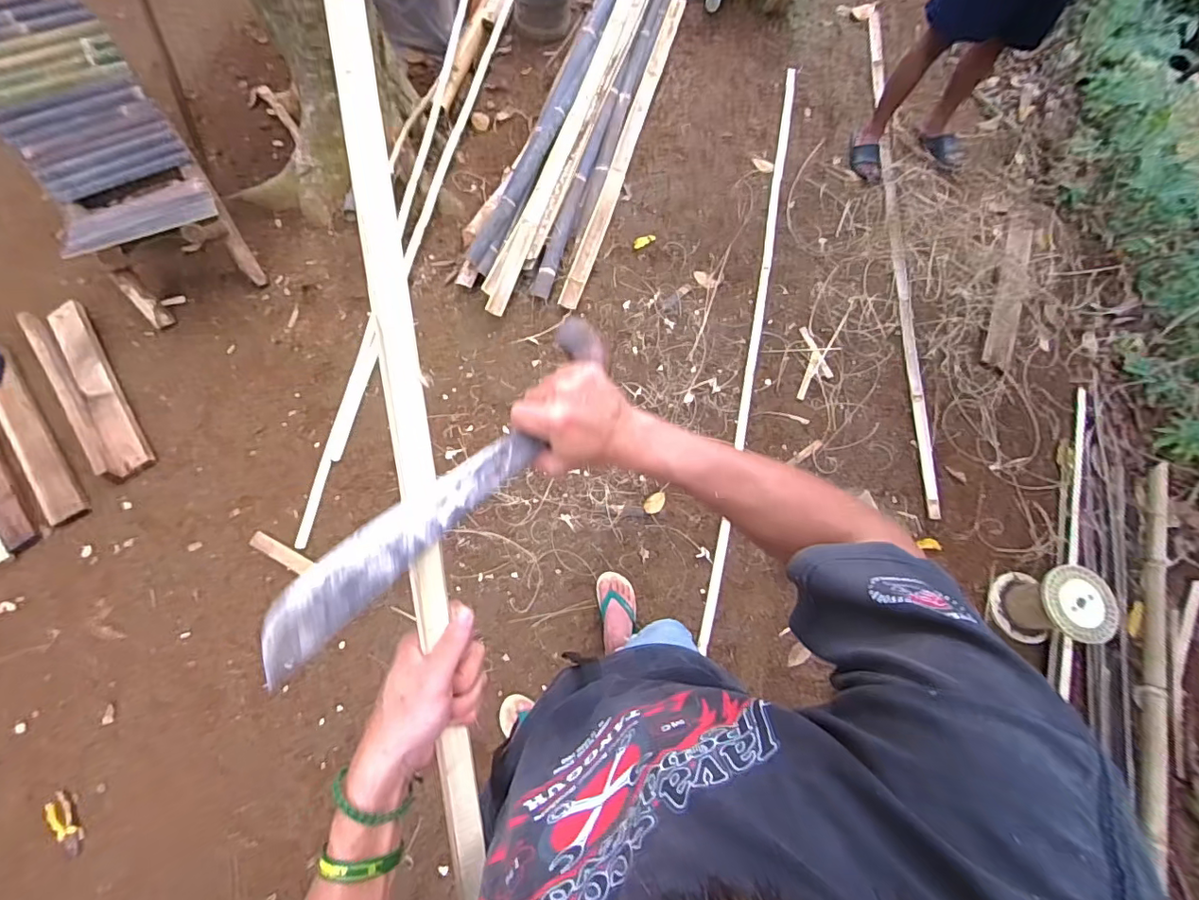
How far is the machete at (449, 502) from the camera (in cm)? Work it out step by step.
Edges: (261, 666), (601, 341)
Physical span ≈ 38.7 cm
Span in the image = √((601 - 261)² + (666 - 341)²) = 470 px
Focal length ≈ 530 px
Distance = focal length × physical span / span in the image = 530 × 38.7 / 470 = 43.6 cm
